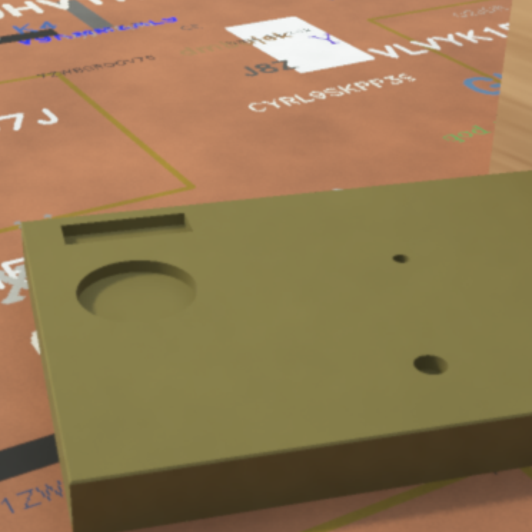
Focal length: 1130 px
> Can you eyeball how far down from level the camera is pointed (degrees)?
about 30°
